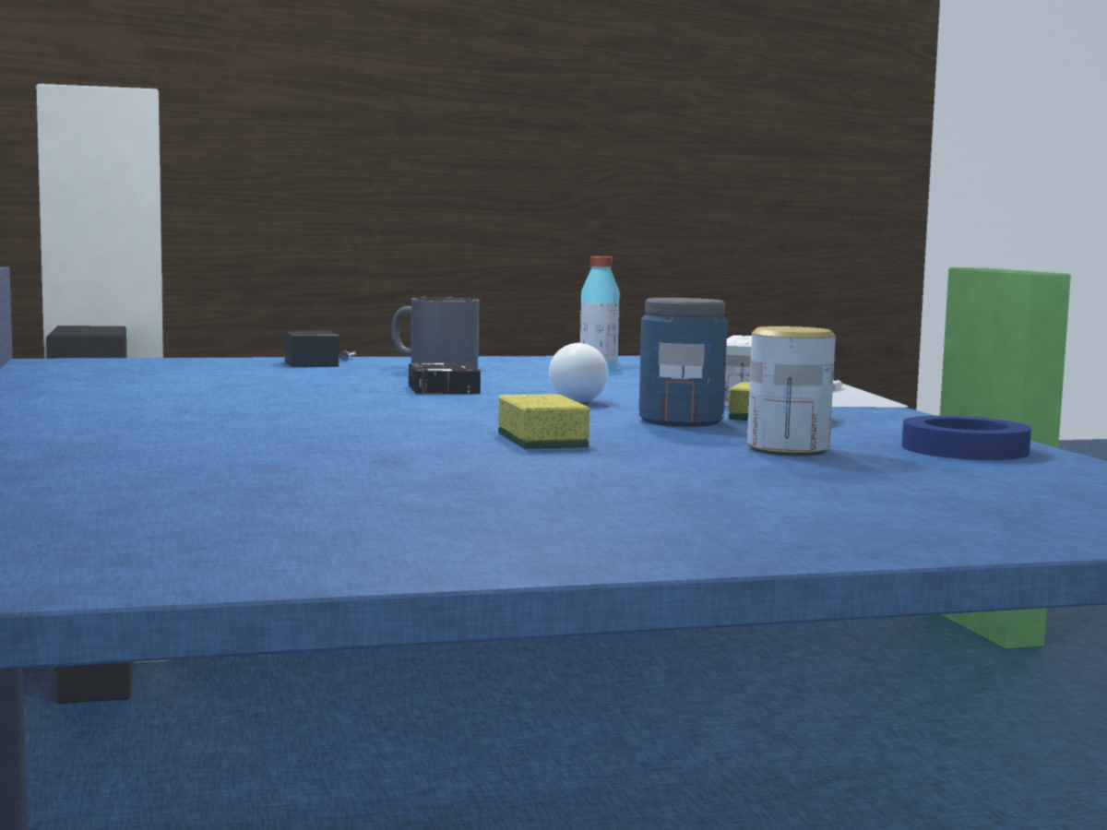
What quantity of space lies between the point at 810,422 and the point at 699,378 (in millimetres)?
184

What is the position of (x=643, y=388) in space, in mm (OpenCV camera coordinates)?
(91, -27, 1424)

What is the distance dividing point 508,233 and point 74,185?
2346 millimetres

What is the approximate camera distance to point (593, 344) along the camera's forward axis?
1.897 m

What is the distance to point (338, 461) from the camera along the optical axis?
3.827ft

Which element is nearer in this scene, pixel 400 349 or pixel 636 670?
pixel 400 349

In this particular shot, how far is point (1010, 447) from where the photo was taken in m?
1.248

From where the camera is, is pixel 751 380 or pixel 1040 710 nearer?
pixel 751 380

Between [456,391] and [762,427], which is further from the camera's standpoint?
[456,391]

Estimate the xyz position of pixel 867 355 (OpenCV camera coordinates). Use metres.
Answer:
(1.496, -0.283, 6.681)

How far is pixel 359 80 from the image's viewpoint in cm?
480.4

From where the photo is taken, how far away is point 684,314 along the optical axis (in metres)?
1.389

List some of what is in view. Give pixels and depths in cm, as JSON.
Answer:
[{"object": "sponge", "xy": [543, 420], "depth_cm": 125.1}]

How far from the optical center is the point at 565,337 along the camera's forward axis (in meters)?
5.509

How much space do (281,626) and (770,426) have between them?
0.609 meters

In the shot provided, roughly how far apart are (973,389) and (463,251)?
212.8cm

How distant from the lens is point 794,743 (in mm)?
2884

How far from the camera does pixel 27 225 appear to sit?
13.682 feet
